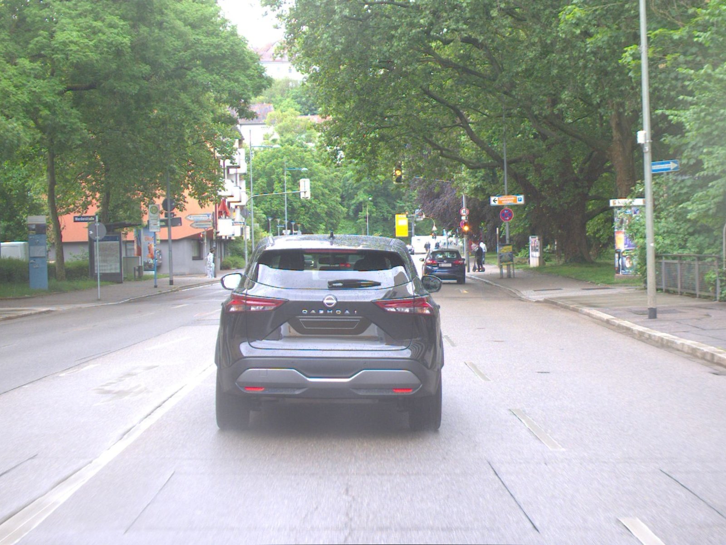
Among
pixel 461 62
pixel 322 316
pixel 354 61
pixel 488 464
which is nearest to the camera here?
pixel 488 464

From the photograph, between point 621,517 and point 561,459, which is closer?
point 621,517

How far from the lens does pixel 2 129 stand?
42.5 m

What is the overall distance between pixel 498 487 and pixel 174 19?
127 ft

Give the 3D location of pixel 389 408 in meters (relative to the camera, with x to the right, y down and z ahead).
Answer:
(0.20, 1.04, 11.87)

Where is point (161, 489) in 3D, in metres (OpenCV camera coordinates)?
(-1.25, 1.34, 9.70)

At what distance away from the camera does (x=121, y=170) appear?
254 ft

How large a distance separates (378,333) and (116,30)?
3524 centimetres

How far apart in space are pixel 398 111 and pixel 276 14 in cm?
1833

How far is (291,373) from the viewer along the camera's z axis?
11.4m

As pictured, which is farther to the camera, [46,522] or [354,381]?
[354,381]

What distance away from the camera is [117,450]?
11504 millimetres

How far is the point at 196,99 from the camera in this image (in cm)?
5733

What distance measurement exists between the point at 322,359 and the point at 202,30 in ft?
123

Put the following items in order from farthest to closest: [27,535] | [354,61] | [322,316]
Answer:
[354,61], [322,316], [27,535]

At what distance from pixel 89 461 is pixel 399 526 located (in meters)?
3.18

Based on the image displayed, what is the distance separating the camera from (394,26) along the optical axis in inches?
2385

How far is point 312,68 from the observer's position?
77.0m

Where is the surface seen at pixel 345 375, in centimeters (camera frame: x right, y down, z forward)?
(-13, 76, 1149)

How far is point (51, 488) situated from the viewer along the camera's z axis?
9.54 metres

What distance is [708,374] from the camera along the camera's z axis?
1867cm

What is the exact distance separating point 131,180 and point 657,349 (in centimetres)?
5370

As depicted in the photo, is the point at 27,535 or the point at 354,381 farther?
the point at 354,381
